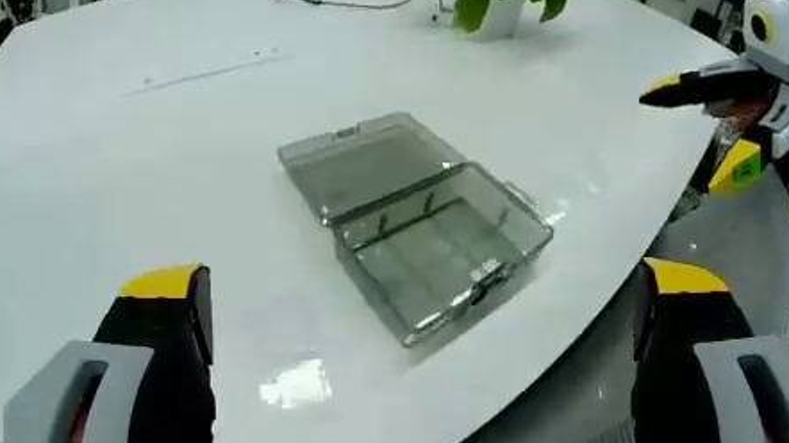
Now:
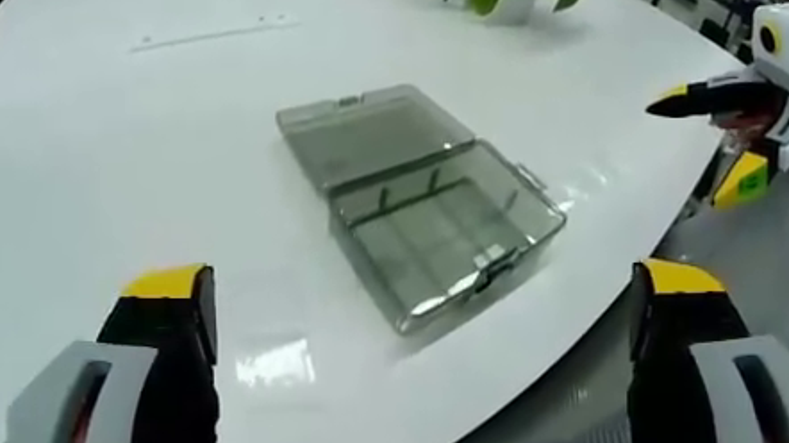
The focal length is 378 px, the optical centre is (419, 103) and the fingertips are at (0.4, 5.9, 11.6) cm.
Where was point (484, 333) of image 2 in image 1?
[482, 341]
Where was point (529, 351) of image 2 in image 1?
[526, 357]
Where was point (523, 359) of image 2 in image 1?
[520, 365]
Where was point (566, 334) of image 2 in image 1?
[560, 339]
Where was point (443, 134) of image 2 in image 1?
[436, 158]
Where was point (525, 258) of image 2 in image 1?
[518, 269]
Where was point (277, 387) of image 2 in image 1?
[294, 401]
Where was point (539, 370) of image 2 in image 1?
[536, 373]
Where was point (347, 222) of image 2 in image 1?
[350, 247]
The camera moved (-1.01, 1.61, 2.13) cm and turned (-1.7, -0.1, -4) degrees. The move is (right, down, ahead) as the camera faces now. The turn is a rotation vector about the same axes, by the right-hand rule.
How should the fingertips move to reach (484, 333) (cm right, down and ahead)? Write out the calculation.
In image 1: (482, 341)
Lens distortion: too large to triangulate
Depth by eye ≈ 23.4 cm
Right of the camera ≈ 4.7 cm
Down from the camera ≈ 16.6 cm
Offset = (right, down, depth) - fingertips = (4.7, 16.6, 23.4) - (0.4, 5.9, 11.6) = (4.3, 10.7, 11.8) cm
Between the fingers? no
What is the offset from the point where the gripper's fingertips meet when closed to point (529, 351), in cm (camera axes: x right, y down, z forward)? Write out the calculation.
In image 1: (526, 357)
Lens distortion: too large to triangulate
Depth by eye ≈ 22.5 cm
Right of the camera ≈ 8.1 cm
Down from the camera ≈ 18.2 cm
Offset = (right, down, depth) - fingertips = (8.1, 18.2, 22.5) - (0.4, 5.9, 11.6) = (7.7, 12.3, 10.9) cm
Between the fingers? no
